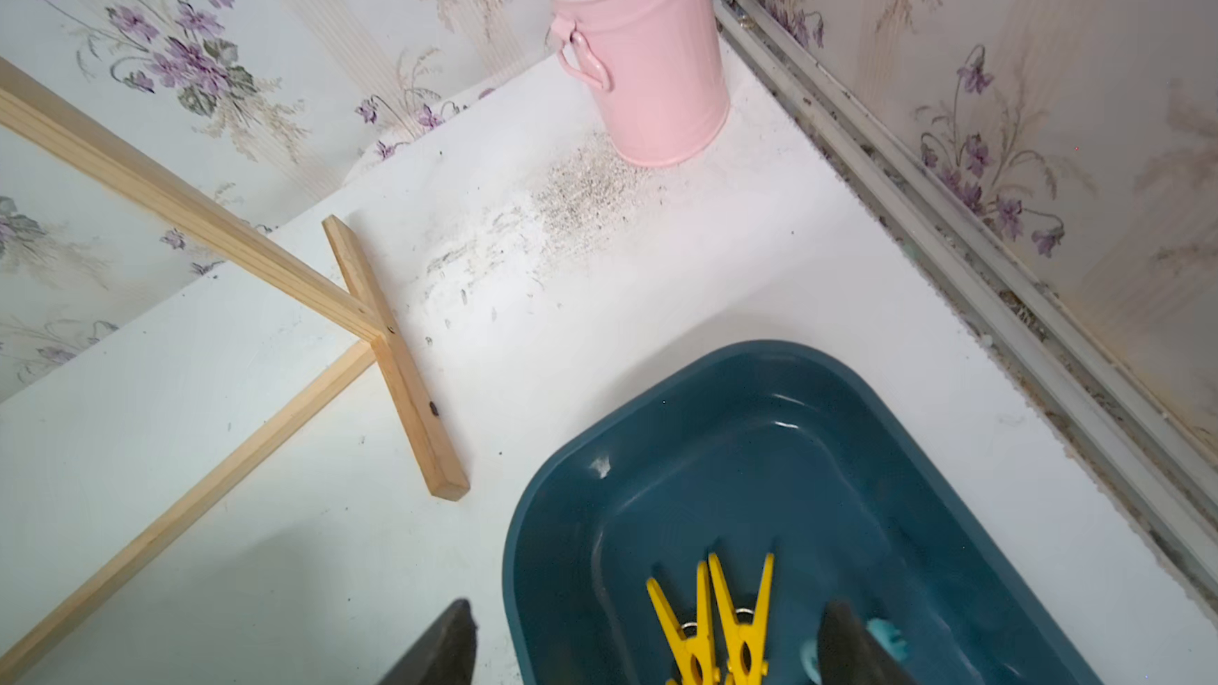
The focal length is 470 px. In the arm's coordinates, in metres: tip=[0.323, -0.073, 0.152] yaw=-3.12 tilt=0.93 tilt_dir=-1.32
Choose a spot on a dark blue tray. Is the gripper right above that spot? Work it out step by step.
Dark blue tray: at (764, 406)
Going straight down, the gripper lands at: (729, 607)
Error right in the picture: about 0.025 m
Error up in the picture: about 0.082 m
Picture right, in the arm's axes = (cos(yaw), sin(yaw)) = (cos(-3.12), sin(-3.12)) = (-1.000, -0.022)
Picture up, in the arm's axes = (-sin(yaw), cos(yaw)) = (0.022, -1.000)
Move = error right * picture right + error up * picture up = 0.025 * (-1.000, -0.022) + 0.082 * (0.022, -1.000) = (-0.023, -0.083) m
Goal = tip + move = (0.323, -0.073) + (-0.023, -0.083) = (0.300, -0.156) m
Distance to move = sqrt((-0.023)^2 + (-0.083)^2) = 0.086 m
Lined up (within 0.02 m)? 0.086 >= 0.02, so no
